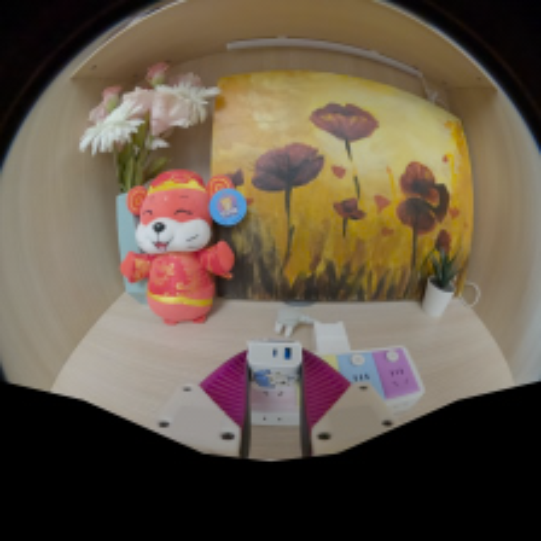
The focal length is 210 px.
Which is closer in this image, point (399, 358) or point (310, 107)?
point (399, 358)

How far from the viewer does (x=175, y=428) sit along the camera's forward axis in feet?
0.199

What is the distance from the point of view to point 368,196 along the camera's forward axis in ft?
0.927

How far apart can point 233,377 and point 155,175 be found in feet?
1.138

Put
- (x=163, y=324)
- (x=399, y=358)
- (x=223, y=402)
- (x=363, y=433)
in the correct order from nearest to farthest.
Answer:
(x=363, y=433) < (x=223, y=402) < (x=399, y=358) < (x=163, y=324)

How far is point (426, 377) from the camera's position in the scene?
0.618 feet

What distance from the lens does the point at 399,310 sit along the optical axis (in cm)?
31.5

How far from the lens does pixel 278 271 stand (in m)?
0.332

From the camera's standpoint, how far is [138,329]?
289 millimetres

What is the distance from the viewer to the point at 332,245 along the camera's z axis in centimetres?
31.1

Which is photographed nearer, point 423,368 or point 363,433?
point 363,433

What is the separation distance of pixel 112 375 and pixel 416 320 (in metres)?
0.481

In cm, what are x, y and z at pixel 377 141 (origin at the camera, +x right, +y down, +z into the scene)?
(16.7, -20.1, 25.2)

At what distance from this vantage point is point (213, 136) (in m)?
0.278

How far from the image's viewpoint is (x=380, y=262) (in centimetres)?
31.1

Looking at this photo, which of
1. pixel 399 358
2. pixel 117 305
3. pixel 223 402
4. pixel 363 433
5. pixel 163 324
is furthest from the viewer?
pixel 117 305

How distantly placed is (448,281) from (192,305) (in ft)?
1.375

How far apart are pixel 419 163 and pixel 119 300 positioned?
2.063ft

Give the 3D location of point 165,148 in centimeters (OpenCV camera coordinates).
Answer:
(-19.7, -22.7, 31.0)

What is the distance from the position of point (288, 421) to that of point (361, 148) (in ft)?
1.188

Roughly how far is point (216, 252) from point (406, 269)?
311 mm

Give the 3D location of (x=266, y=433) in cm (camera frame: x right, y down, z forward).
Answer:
(-0.4, 16.2, 16.1)

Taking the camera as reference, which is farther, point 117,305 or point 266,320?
point 117,305
